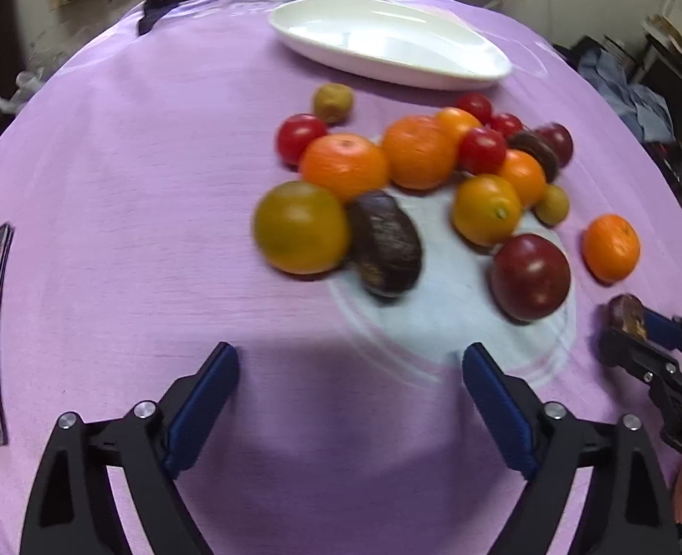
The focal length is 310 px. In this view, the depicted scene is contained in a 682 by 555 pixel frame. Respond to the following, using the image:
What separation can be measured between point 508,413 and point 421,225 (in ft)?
0.356

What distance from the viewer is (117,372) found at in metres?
0.106

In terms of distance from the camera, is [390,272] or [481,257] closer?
[390,272]

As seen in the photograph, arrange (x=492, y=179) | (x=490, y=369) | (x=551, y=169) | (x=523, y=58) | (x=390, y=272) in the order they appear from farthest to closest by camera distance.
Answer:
(x=523, y=58) → (x=551, y=169) → (x=492, y=179) → (x=390, y=272) → (x=490, y=369)

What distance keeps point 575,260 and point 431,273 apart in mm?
113

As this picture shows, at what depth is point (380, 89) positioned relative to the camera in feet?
0.698

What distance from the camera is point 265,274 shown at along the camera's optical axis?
13.5cm

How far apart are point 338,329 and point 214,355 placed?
0.169ft

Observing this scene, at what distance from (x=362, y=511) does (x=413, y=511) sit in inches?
0.80

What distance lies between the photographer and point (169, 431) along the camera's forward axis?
0.064m

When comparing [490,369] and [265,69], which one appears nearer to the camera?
[490,369]

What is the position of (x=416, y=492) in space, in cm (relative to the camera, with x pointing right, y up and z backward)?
(2.9, -8.6, -9.8)

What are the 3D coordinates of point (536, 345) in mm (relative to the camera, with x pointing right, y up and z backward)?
(99, -35, -130)

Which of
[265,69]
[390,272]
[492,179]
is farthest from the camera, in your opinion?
[265,69]

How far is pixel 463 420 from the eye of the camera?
0.369 ft

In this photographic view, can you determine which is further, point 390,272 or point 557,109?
point 557,109

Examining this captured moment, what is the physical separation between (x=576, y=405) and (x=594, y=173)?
0.753 feet

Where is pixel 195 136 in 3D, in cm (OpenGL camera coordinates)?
(-9.6, 9.1, -17.1)

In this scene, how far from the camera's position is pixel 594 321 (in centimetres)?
14.1

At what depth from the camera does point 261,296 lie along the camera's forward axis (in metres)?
0.130

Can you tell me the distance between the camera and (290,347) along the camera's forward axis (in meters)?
0.122

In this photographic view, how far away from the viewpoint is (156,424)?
0.065 meters

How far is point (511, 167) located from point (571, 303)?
89 millimetres
